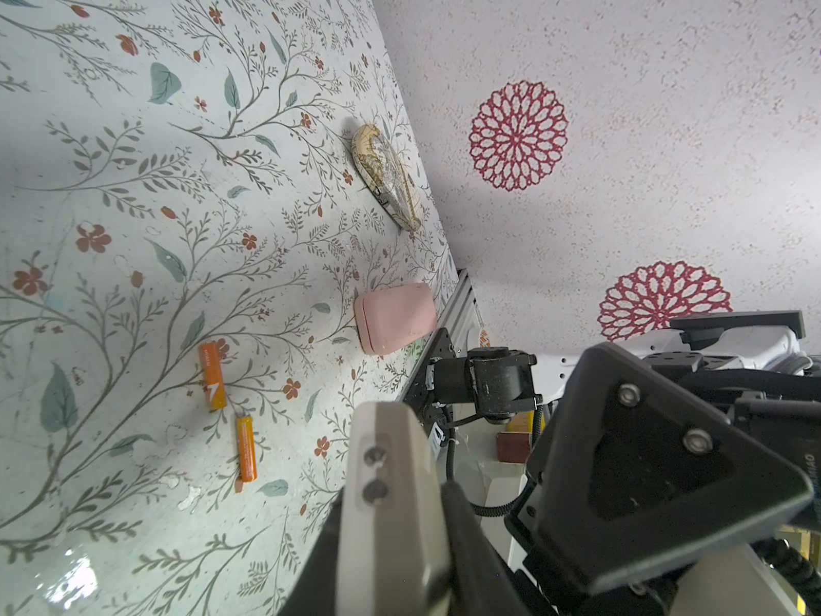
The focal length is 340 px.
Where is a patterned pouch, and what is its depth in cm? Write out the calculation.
Position in the image: (376, 159)
Endpoints: (358, 130), (417, 230)
Size in pixels = √((417 - 358)² + (230 - 130)²) = 116 px
Real size ≈ 15.3 cm
Distance from the camera = focal length · real size / size in pixels = 340 · 15.3 / 116 = 44.8 cm
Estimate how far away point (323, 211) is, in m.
0.376
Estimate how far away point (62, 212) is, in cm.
18.7
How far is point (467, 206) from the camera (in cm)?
71.3
